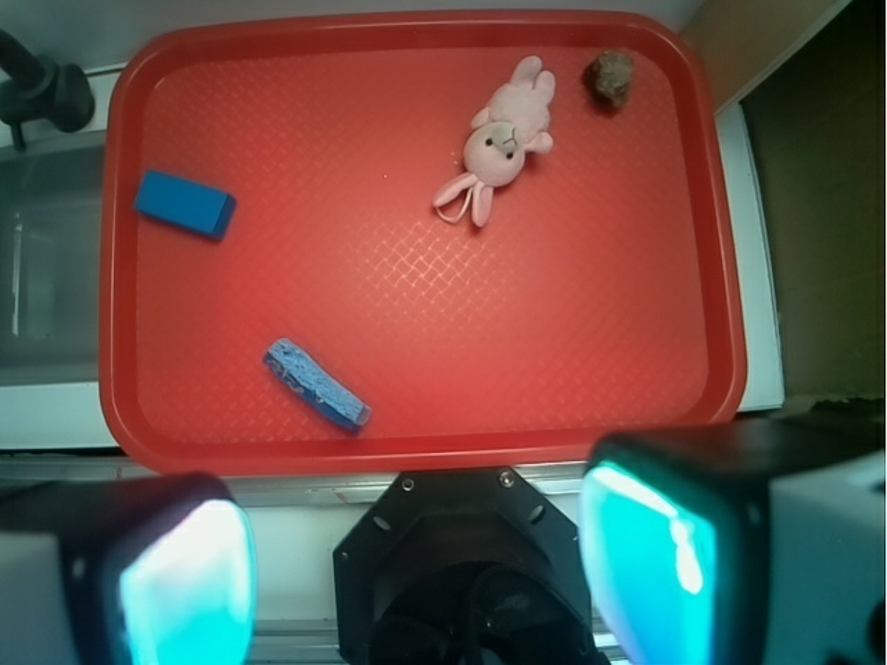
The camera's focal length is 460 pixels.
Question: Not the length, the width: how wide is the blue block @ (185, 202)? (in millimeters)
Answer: ~30 mm

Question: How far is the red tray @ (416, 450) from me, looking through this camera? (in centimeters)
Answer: ~27.6 cm

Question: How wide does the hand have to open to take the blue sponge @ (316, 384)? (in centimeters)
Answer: ~2.0 cm

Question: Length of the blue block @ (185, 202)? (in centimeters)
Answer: ~6.2 cm

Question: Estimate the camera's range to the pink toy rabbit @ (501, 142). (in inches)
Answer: ~10.5 in

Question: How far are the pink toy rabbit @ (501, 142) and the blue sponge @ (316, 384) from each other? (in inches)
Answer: ~7.0 in

